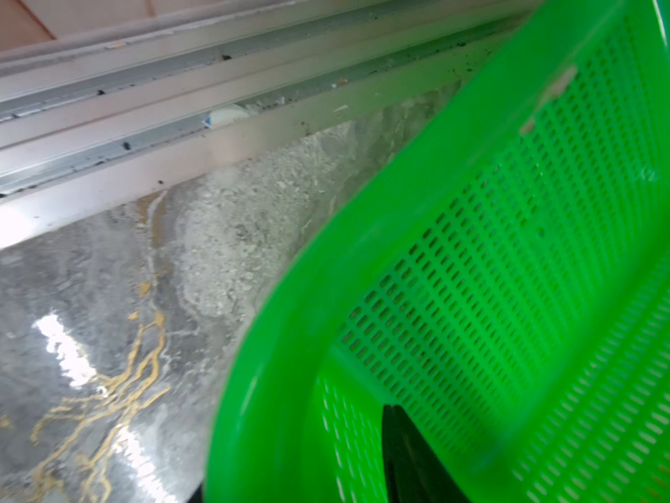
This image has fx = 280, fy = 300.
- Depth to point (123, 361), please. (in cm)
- ~12.5 centimeters.
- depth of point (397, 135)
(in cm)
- ~15.9 centimeters.
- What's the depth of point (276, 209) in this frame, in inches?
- ~5.6 inches.
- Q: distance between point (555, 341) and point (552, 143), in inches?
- ~4.2 inches.
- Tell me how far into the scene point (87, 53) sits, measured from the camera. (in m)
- ~0.136 meters.
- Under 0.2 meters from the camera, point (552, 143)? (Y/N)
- Y.
